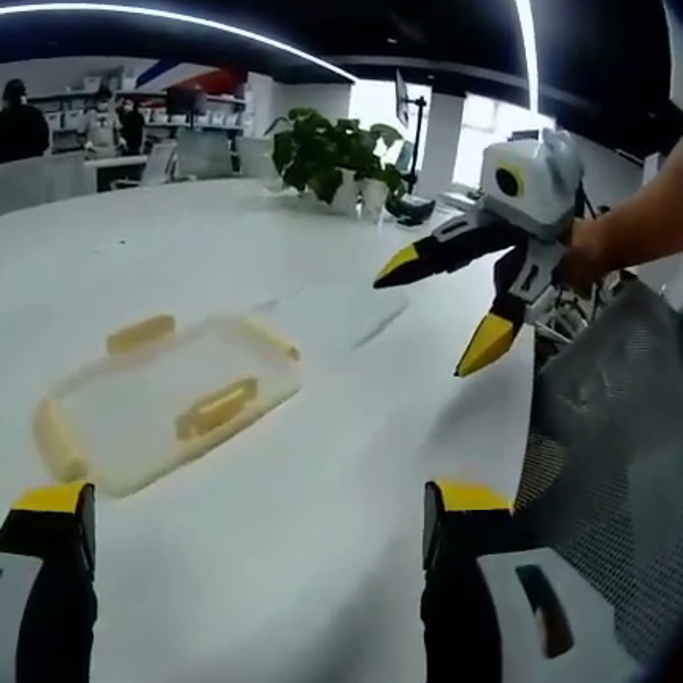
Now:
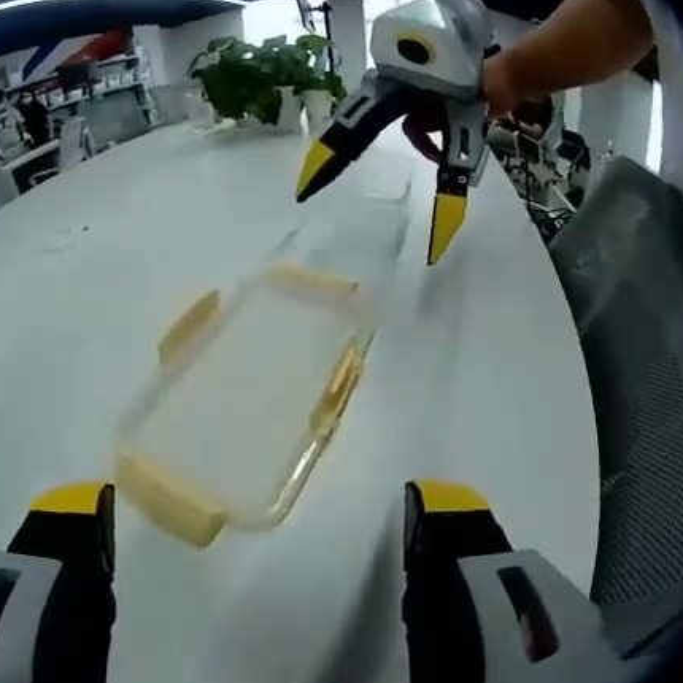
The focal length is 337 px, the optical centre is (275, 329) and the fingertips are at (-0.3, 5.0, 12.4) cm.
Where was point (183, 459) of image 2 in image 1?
[84, 421]
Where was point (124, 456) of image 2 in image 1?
[46, 401]
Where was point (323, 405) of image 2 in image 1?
[189, 420]
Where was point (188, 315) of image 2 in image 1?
[140, 325]
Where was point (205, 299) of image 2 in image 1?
[159, 319]
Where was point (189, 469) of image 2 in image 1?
[84, 428]
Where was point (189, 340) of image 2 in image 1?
[140, 346]
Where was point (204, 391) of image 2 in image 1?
[129, 384]
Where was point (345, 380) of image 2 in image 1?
[224, 411]
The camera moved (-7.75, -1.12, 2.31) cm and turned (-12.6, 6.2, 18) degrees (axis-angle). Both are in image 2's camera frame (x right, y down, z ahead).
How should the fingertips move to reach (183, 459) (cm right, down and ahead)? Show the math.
In image 1: (84, 421)
Lens distortion: too large to triangulate
Estimated depth ≈ 17.0 cm
Right of the camera ≈ -5.1 cm
Down from the camera ≈ 7.1 cm
From the fingertips = (right, down, depth) − fingertips = (-5.1, 7.1, 17.0) − (-0.3, 5.0, 12.4) = (-4.8, 2.1, 4.6) cm
Between the fingers? no
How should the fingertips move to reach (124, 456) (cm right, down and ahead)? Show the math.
In image 1: (46, 401)
Lens distortion: too large to triangulate
Estimated depth ≈ 17.2 cm
Right of the camera ≈ -8.8 cm
Down from the camera ≈ 7.4 cm
From the fingertips = (right, down, depth) − fingertips = (-8.8, 7.4, 17.2) − (-0.3, 5.0, 12.4) = (-8.5, 2.4, 4.8) cm
Between the fingers? no
